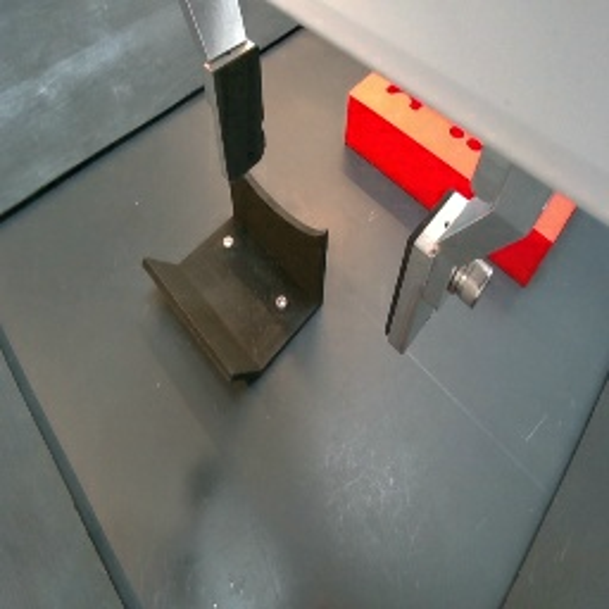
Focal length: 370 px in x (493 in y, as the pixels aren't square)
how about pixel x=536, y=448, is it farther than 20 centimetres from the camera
yep

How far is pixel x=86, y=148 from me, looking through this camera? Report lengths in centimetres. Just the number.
42.3

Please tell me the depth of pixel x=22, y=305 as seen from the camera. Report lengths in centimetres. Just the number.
34.6

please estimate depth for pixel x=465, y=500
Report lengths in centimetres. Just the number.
27.2

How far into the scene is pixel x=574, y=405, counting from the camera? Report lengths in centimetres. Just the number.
30.3

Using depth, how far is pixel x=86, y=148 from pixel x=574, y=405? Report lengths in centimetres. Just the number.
52.4

